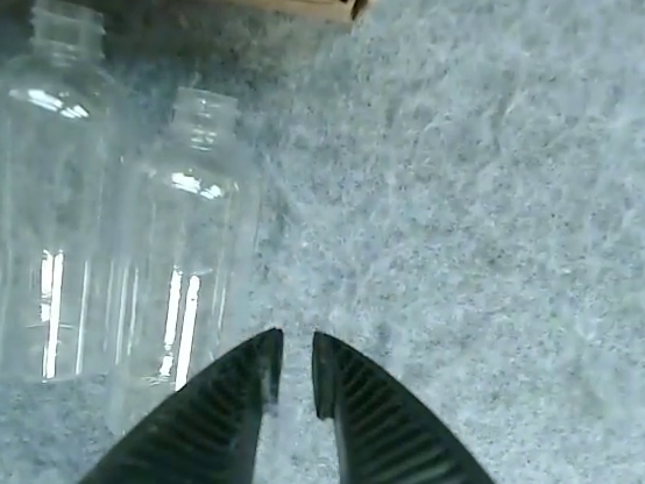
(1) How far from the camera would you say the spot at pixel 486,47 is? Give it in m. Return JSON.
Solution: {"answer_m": 0.169}
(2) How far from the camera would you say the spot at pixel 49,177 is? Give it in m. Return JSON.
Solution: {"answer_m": 0.181}
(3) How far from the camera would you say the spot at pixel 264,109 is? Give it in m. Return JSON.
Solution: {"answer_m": 0.175}
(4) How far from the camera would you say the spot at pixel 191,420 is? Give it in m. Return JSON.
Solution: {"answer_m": 0.097}
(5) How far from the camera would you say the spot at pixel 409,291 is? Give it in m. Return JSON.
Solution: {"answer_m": 0.190}
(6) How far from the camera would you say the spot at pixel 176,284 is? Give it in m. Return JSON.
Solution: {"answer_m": 0.190}
